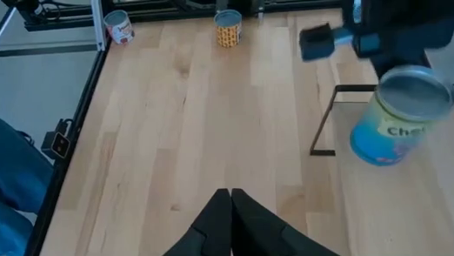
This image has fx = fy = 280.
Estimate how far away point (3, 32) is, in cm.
234.7
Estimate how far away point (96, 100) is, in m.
0.674
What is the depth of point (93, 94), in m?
0.686
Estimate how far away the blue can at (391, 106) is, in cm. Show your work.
Physical size ≈ 6.8 cm
Edge pixels: (375, 90), (422, 137)
Size in pixels = √((422 − 375)² + (137 − 90)²) = 66 px
Depth = focal length × physical size / size in pixels = 280 × 6.8 / 66 = 28.8 cm
